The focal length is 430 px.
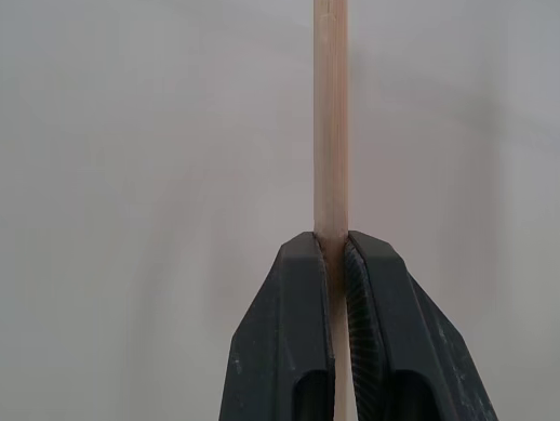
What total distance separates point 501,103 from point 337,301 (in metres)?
0.144

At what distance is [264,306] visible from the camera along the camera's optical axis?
71 millimetres

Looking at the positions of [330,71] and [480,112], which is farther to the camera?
[480,112]

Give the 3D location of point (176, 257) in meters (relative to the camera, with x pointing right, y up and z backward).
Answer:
(-0.038, -0.017, -0.159)

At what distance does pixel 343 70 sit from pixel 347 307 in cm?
5.3

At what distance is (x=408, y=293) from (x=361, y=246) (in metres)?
0.017

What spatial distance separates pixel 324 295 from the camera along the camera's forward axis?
0.071m

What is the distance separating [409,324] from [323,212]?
35 millimetres

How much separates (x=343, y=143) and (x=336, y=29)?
25 millimetres

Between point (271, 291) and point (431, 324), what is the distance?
27 mm

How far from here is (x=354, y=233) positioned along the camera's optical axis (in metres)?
0.096

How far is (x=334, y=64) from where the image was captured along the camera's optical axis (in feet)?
0.313

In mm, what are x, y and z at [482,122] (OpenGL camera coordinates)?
(89, 38, -183)

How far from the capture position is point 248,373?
0.201ft

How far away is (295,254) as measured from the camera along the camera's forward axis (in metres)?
0.081

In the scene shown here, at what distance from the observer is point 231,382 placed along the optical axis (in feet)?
0.198

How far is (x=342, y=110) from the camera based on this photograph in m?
0.097

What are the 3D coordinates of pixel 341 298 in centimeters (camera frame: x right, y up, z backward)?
(1.4, -1.9, -9.4)

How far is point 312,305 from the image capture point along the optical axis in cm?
6.9
